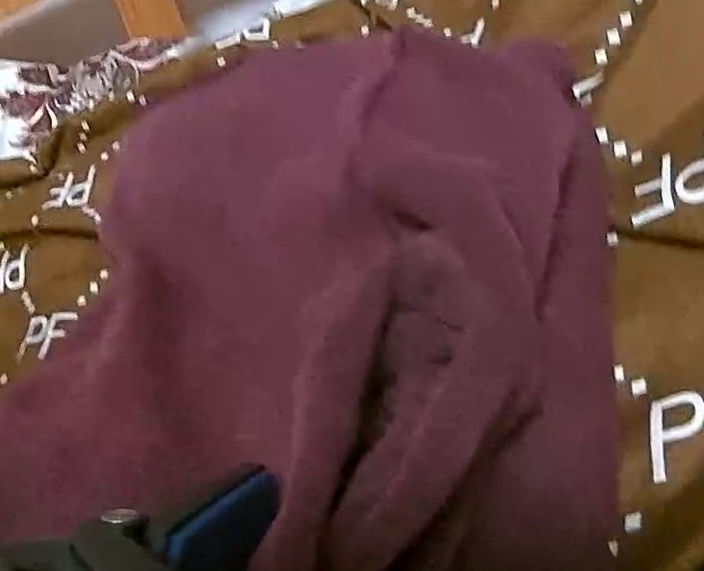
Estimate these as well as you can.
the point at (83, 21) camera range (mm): 550
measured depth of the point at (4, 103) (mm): 532
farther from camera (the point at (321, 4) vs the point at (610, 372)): point at (321, 4)
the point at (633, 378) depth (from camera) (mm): 197
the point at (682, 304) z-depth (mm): 202
